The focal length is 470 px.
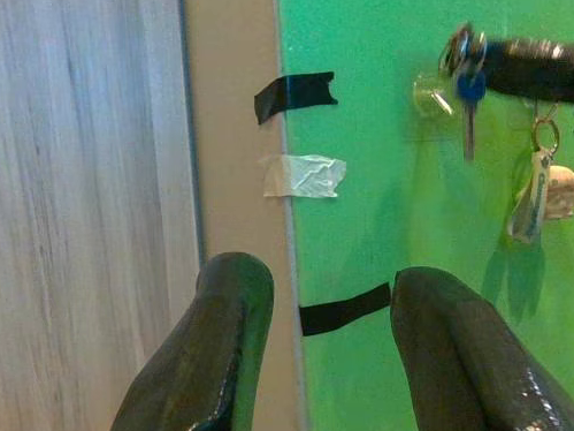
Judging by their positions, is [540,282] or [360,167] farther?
[540,282]

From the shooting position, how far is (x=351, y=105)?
0.719 feet

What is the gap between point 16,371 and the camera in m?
0.316

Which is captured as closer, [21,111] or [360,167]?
[360,167]

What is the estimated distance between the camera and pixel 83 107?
32.1cm

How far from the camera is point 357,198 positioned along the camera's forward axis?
0.225 meters

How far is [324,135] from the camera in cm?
21.7

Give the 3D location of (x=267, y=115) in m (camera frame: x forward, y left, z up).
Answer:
(0.226, 0.009, 0.048)

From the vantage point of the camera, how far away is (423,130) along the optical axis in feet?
0.769

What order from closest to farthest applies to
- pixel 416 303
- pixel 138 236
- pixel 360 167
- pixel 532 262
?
pixel 416 303, pixel 360 167, pixel 532 262, pixel 138 236

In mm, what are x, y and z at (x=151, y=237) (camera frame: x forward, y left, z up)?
(348, 102, -17)

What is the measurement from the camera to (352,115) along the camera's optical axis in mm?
220

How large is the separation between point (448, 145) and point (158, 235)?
0.714 ft

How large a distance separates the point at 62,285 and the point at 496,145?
296mm

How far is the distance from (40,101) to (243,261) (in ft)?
0.921

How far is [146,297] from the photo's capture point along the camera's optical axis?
351 millimetres

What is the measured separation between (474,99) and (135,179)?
0.766 ft

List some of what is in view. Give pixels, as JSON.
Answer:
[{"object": "clear hook", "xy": [431, 92]}]
